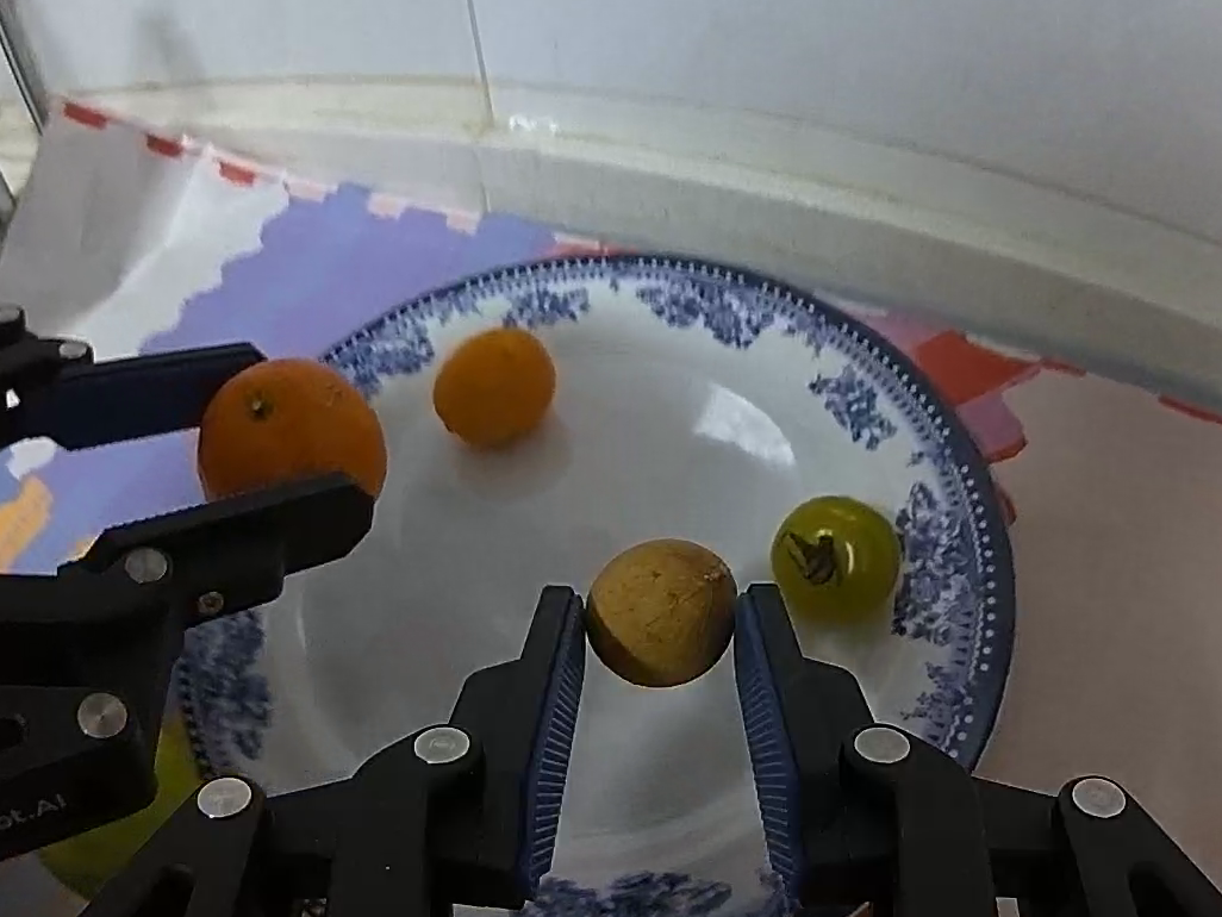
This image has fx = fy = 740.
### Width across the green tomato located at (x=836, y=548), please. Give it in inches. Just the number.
1.2

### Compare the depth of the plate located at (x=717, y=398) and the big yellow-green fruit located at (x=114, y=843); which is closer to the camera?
big yellow-green fruit

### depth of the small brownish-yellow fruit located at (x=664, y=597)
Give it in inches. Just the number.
4.5

